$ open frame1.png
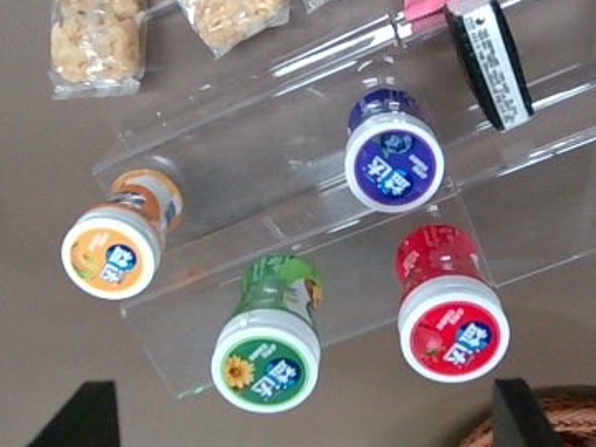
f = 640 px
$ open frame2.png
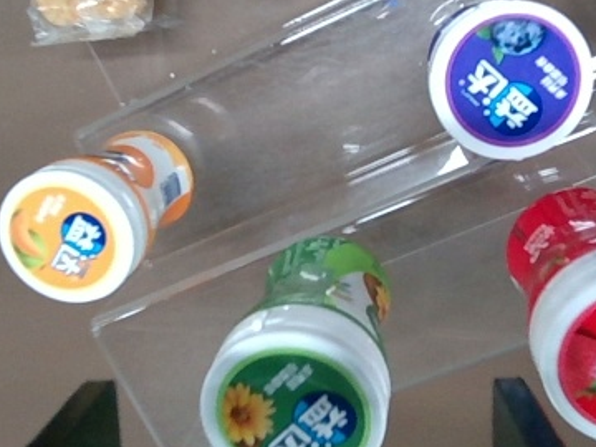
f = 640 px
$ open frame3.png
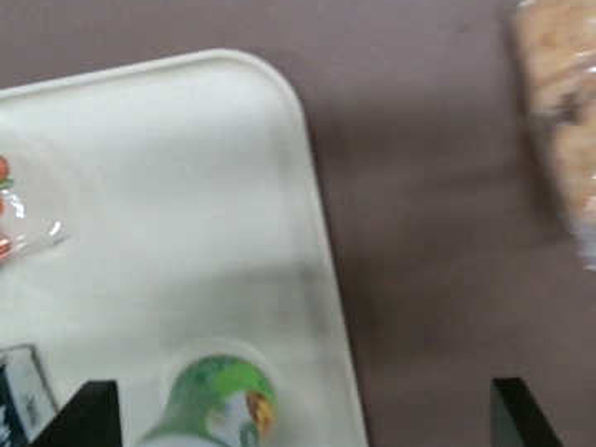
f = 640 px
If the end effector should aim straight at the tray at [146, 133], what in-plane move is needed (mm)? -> left 83 mm, then up 51 mm
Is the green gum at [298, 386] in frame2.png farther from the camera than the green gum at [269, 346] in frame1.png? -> no
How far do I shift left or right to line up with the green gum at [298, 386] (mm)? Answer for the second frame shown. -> left 6 mm
